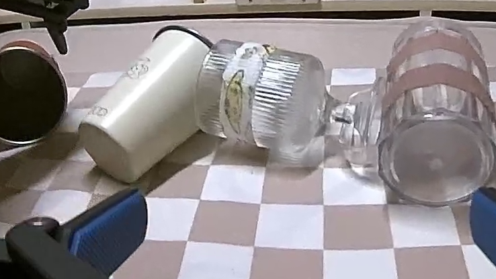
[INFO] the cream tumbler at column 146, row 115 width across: 66 millimeters.
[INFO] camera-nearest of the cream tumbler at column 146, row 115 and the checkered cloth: The checkered cloth.
